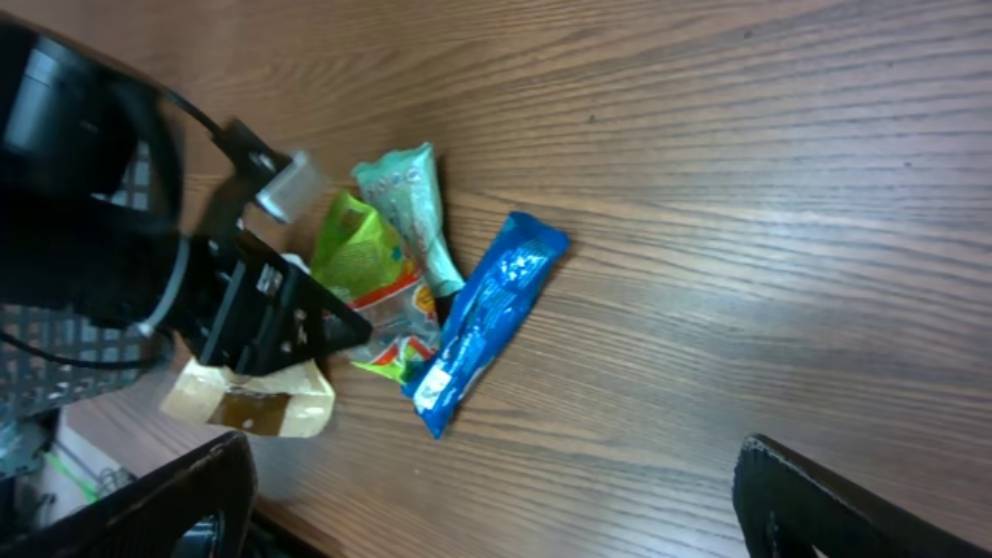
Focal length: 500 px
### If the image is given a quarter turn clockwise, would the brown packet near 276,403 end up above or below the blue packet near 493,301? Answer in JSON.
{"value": "above"}

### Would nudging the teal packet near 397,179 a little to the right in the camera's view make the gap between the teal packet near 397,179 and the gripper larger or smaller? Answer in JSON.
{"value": "smaller"}

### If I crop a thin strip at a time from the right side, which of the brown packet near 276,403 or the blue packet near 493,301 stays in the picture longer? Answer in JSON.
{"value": "the brown packet"}

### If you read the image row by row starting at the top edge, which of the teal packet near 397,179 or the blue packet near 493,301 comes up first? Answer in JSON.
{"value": "the teal packet"}

